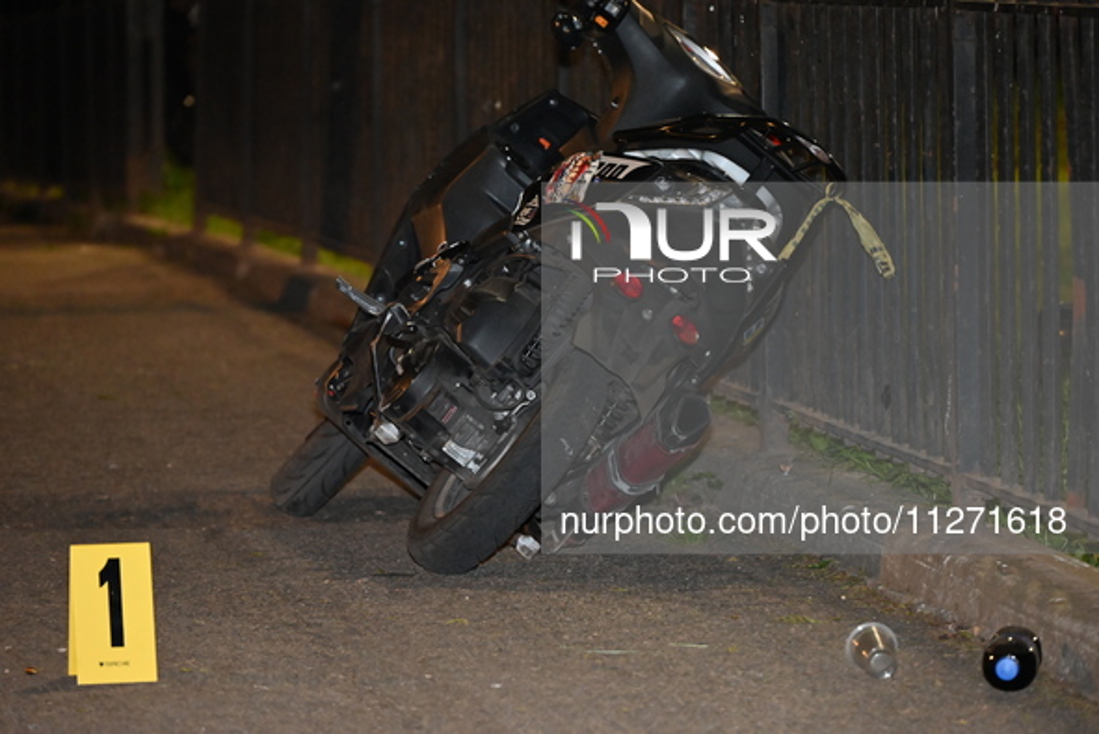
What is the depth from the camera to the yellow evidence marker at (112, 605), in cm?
917.2
